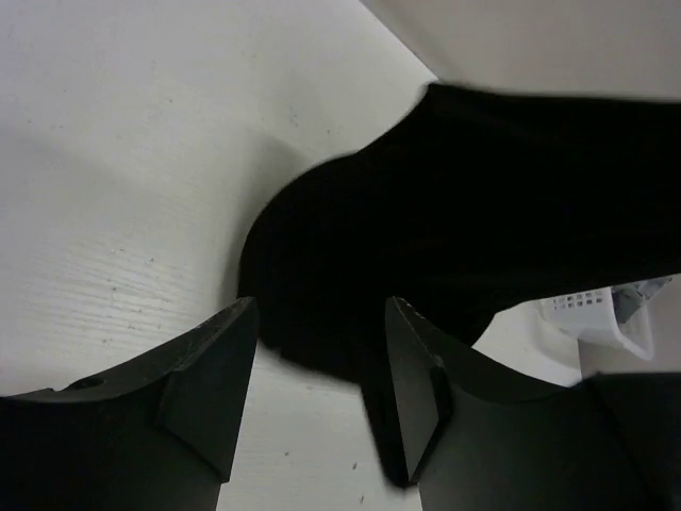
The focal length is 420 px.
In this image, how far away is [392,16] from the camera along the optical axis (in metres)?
0.52

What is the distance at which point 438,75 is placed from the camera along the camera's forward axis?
1.905 ft

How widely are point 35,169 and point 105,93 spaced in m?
0.07

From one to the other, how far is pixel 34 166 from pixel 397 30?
1.494ft

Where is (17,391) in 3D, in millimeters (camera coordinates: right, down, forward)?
(-153, 63, 199)

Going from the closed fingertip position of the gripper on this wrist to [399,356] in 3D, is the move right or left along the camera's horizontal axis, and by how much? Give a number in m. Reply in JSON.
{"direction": "right", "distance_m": 0.024}

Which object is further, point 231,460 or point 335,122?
point 335,122

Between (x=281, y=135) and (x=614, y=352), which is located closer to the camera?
(x=281, y=135)

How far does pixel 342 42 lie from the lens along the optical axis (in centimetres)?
43.6

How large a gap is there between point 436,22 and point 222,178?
0.40 metres

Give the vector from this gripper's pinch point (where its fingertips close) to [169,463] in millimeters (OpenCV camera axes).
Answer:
(-25, 20, -75)

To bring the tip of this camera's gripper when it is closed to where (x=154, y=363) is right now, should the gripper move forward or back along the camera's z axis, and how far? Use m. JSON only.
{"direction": "back", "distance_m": 0.062}

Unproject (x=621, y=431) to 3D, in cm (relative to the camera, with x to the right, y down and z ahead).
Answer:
(2.3, 1.4, 3.3)

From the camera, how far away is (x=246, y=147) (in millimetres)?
322

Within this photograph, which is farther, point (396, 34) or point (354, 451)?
point (396, 34)

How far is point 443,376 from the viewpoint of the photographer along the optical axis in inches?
3.04

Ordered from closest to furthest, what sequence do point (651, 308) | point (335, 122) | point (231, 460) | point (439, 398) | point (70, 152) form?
point (439, 398) → point (231, 460) → point (70, 152) → point (335, 122) → point (651, 308)

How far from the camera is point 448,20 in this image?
52.7cm

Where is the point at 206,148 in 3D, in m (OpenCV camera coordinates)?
(-0.091, -0.081, 0.298)

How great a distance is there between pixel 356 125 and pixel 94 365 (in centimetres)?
32.1

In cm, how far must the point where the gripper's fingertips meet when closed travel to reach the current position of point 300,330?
16.6

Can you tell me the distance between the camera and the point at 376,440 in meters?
0.36

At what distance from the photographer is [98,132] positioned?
0.25 meters

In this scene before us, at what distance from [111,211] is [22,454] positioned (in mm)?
228

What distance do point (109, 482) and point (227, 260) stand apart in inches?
9.35

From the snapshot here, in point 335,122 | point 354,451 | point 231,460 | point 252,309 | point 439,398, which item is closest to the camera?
point 439,398

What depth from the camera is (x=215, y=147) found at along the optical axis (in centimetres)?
30.3
